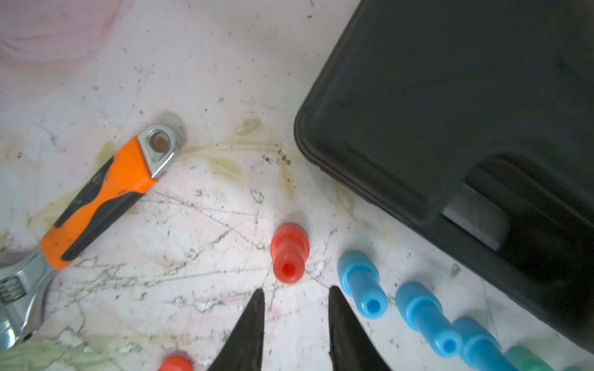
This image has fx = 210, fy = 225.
### Given a maximum fingertip travel of 2 in, is the black case near column 434, row 96 within reach of the gripper? Return a boolean.
false

### Using the wrist camera's axes, express the position of the red stamp near column 289, row 253 relative to the black case near column 434, row 96 as left/right, up/down and forward/back distances.
2 in to the left / 3 in down / 1 in forward

